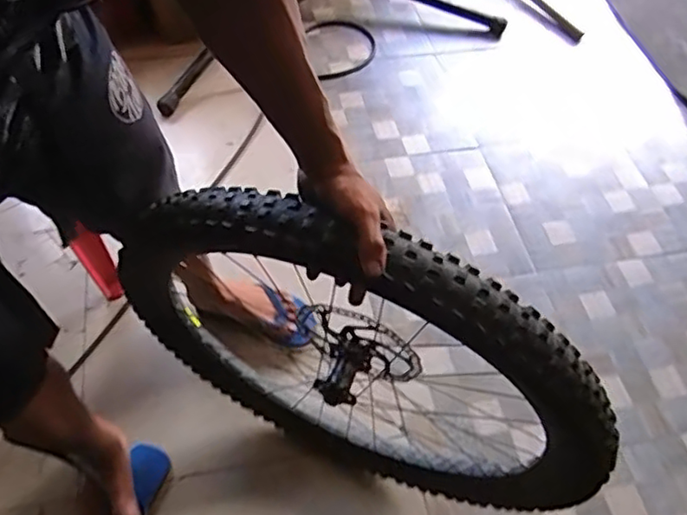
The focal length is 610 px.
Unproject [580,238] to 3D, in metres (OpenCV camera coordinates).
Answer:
(0.551, -0.047, 1.434)

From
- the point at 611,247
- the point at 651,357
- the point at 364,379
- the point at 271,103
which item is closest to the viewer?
the point at 271,103

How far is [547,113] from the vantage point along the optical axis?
1726 mm

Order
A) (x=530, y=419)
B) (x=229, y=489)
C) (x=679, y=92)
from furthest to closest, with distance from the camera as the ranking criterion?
(x=679, y=92), (x=229, y=489), (x=530, y=419)

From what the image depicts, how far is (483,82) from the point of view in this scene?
69.81 inches

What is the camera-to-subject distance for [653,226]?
1.462 metres

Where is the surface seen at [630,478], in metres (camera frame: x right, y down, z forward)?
(0.523, 0.401, 1.147)

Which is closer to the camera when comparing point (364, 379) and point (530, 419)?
point (530, 419)

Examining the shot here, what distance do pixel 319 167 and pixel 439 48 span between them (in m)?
1.396

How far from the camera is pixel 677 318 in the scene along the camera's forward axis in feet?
4.393

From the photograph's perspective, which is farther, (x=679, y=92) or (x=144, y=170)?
(x=679, y=92)

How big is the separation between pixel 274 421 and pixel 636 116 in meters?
1.303

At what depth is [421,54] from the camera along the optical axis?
5.808 ft

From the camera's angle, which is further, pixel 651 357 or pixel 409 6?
pixel 409 6

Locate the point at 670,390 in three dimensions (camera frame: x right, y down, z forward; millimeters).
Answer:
(657, 266, 1255)

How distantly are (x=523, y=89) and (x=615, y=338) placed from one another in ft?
2.665

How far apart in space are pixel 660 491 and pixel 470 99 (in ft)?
3.527

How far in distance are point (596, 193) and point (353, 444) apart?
35.66 inches

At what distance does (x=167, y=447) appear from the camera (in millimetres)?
1128

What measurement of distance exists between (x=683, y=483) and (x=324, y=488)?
65.6cm

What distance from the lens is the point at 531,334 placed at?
22.87 inches

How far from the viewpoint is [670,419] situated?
1.223m

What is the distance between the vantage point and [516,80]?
5.862 ft
